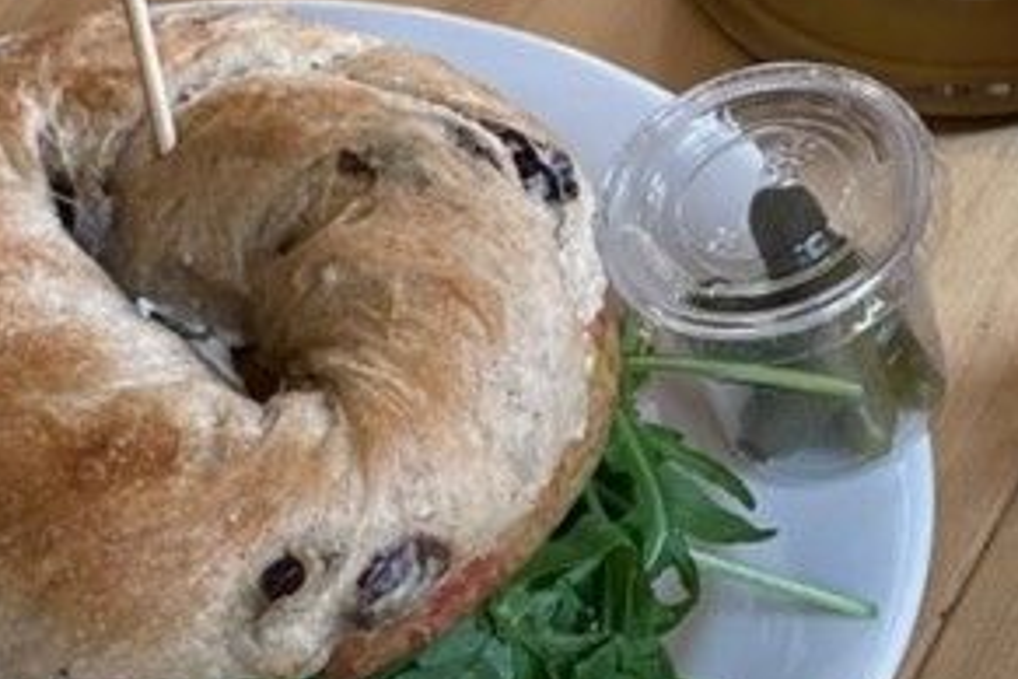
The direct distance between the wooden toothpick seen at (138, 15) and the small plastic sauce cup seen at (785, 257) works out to 9.9 cm.
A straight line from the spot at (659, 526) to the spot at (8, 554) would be 9.3 cm long.
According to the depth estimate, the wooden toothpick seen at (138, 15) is 66.8 cm from the camera.
